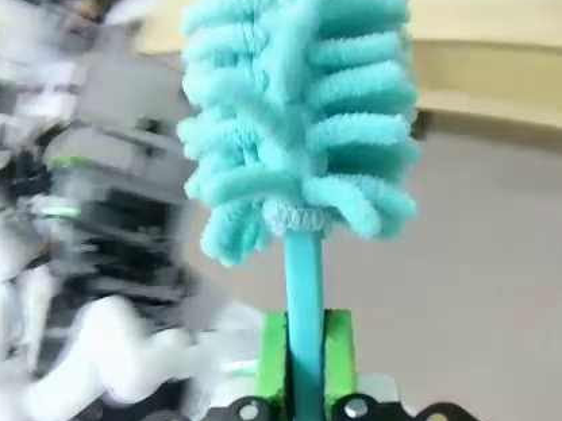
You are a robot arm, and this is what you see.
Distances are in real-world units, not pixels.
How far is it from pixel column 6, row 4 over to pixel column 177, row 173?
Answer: 4.19 m
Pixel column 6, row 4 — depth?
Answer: 5.08 m
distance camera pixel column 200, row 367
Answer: 1.06 m
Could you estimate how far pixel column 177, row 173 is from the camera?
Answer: 3.02 m
